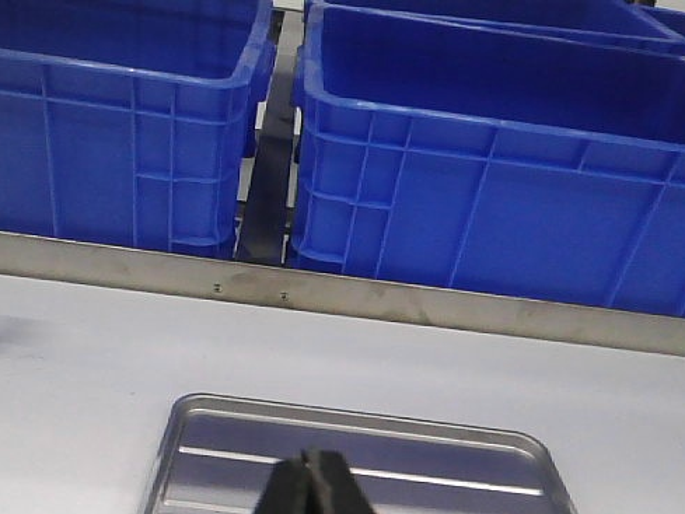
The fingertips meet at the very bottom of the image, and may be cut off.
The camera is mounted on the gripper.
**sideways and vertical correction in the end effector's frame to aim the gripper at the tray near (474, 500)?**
9.6 cm to the right, 16.4 cm down

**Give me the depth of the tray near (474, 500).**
39.6 cm

